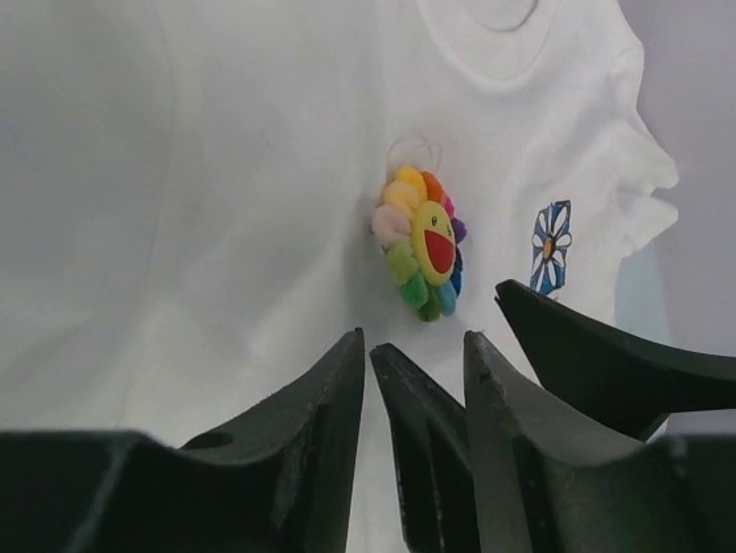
Question: Which horizontal direction in the image must a gripper holding the flower emblem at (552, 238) go to deliver it to the multicoloured pom-pom flower brooch, right or left?
Answer: Left

Question: Suppose another picture is butted against this photo's left edge. Is the flower emblem nearer that shared border than the opposite edge?
Answer: No

Question: If an object sitting exactly at the photo's centre swapped places with the cloth at (197, 119), which way would that object move, left or right?
Answer: Left

